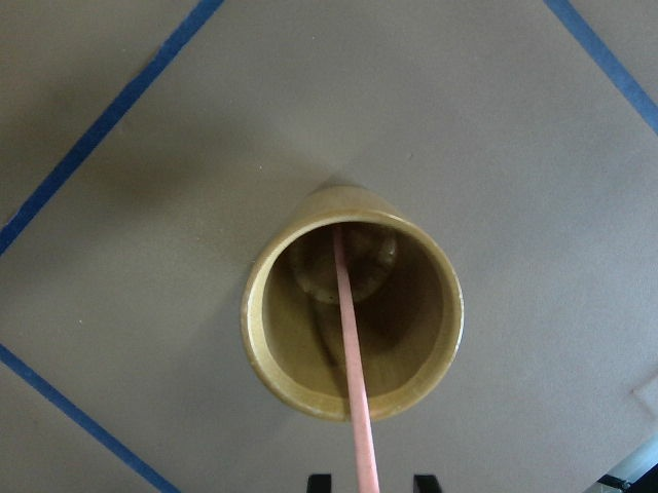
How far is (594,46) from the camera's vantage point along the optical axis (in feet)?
0.910

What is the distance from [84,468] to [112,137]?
228mm

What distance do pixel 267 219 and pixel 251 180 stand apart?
0.085 ft

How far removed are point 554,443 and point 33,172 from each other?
0.384 metres

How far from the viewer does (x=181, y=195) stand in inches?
11.57

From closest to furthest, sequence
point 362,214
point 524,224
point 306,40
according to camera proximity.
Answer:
1. point 362,214
2. point 306,40
3. point 524,224

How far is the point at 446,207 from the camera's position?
0.296 metres

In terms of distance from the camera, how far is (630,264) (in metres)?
0.303

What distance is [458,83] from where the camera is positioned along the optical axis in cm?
28.2

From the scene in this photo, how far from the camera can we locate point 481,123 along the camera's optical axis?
28.6cm

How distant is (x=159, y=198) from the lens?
0.294 metres

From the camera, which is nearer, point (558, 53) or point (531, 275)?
point (558, 53)

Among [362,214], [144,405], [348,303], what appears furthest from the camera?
[144,405]

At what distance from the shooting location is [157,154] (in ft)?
0.948

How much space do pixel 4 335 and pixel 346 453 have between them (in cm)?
24.0

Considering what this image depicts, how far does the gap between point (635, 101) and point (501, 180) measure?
9.1 cm

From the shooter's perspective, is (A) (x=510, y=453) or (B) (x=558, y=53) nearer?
(B) (x=558, y=53)

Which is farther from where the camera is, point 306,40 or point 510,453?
point 510,453

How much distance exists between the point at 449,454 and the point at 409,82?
9.78 inches

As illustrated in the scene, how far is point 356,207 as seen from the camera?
0.174 meters

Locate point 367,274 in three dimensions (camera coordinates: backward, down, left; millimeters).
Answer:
(-293, 18, -23)

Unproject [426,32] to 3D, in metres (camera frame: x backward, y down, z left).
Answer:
(-0.276, -0.124, -0.056)

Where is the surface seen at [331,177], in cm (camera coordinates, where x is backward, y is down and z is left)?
(-29.2, -4.2, -0.1)
